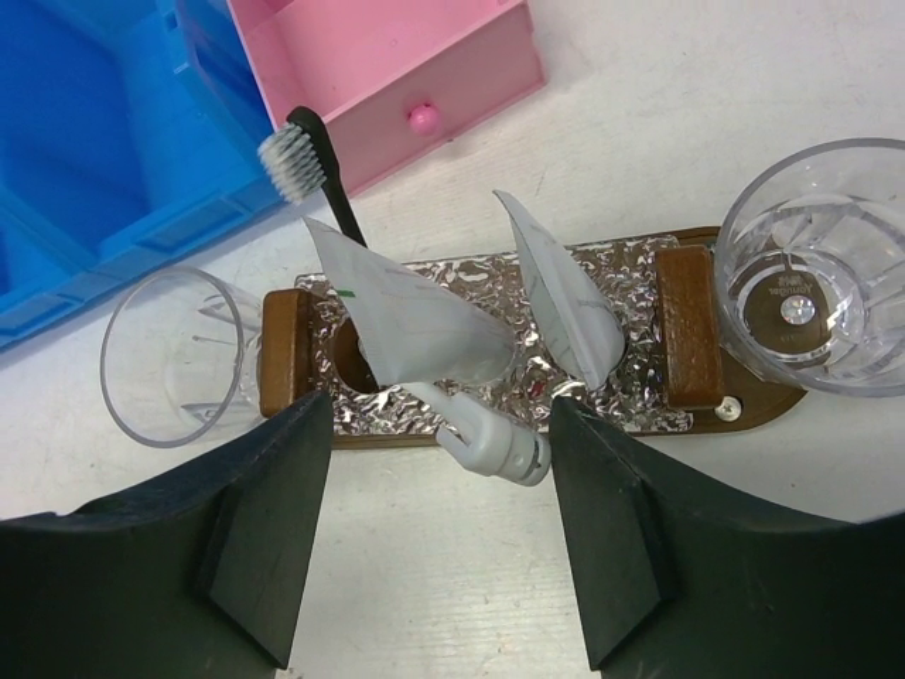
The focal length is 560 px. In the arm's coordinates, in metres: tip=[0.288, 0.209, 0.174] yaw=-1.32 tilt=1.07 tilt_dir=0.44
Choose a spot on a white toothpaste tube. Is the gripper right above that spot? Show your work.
White toothpaste tube: pixel (422, 333)
Where the gripper would land: (508, 415)
Gap right in the picture ≈ -0.004 m
Gap up in the picture ≈ 0.020 m
Picture right, in the arm's axes = (cos(yaw), sin(yaw)) = (cos(-1.32), sin(-1.32)) = (0.248, -0.969)
Picture up, in the arm's axes = (-sin(yaw), cos(yaw)) = (0.969, 0.248)
Move = gap right × picture right + gap up × picture up = -0.004 × (0.248, -0.969) + 0.020 × (0.969, 0.248) = (0.018, 0.009) m
Goal = tip + move = (0.288, 0.209) + (0.018, 0.009) = (0.306, 0.218) m
Distance to move = √(0.018² + 0.009²) = 0.02012 m
Lined up (within 0.02 m)? 0.02012 ≥ 0.02, so no
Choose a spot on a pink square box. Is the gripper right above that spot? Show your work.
Pink square box: pixel (400, 74)
Where the gripper would land: (508, 415)
Gap right in the picture ≈ -0.057 m
Gap up in the picture ≈ 0.175 m
Picture right, in the arm's axes = (cos(yaw), sin(yaw)) = (cos(-1.32), sin(-1.32)) = (0.248, -0.969)
Picture up, in the arm's axes = (-sin(yaw), cos(yaw)) = (0.969, 0.248)
Move = gap right × picture right + gap up × picture up = -0.057 × (0.248, -0.969) + 0.175 × (0.969, 0.248) = (0.155, 0.099) m
Goal = tip + move = (0.288, 0.209) + (0.155, 0.099) = (0.443, 0.308) m
Distance to move = √(0.155² + 0.099²) = 0.184 m
Lined up (within 0.02 m)? 0.184 ≥ 0.02, so no
